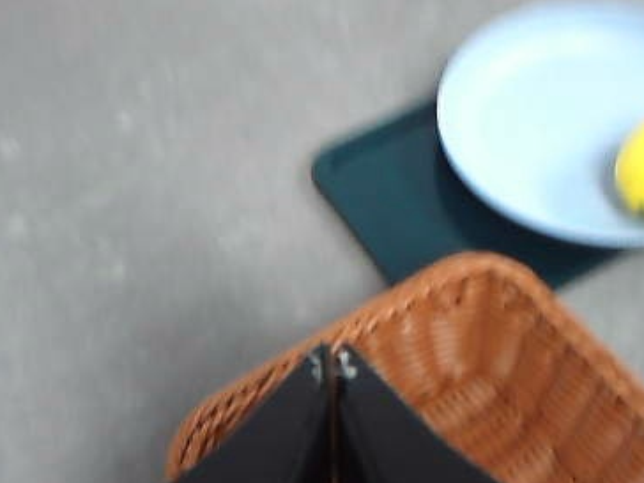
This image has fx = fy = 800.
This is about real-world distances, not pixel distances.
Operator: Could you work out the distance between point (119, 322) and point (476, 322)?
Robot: about 20.9 cm
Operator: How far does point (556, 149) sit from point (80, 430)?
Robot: about 33.5 cm
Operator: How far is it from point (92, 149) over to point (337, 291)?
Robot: about 21.3 cm
